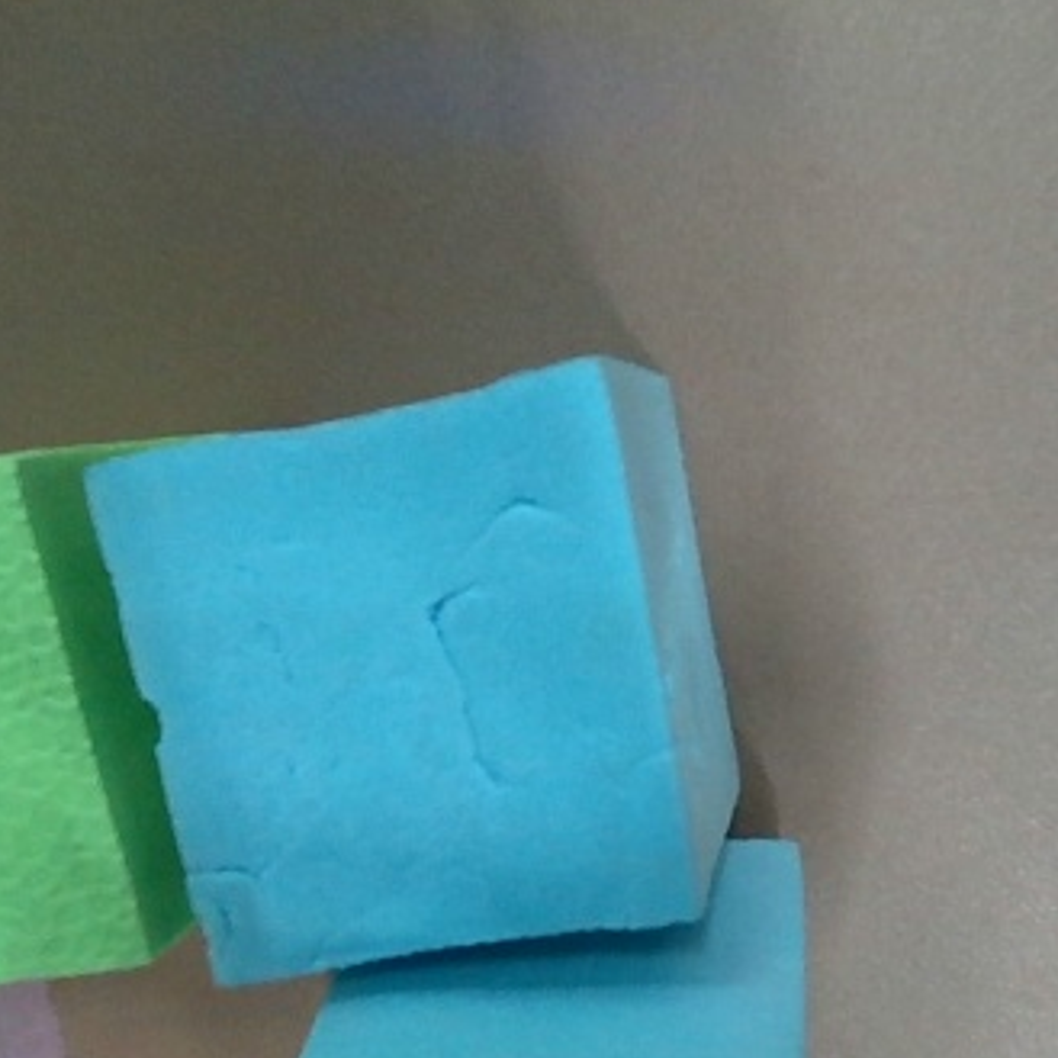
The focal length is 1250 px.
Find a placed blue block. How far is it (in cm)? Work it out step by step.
Pixel: (416, 625)
Edges: (374, 417), (483, 939)
Size in the image = √((483 - 374)² + (939 - 417)²) = 533 px
Physical size ≈ 5.8 cm
Distance from the camera = focal length × physical size / size in the image = 1250 × 5.8 / 533 = 13.6 cm
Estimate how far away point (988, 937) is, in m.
0.194
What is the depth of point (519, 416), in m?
0.129
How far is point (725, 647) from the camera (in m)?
0.191
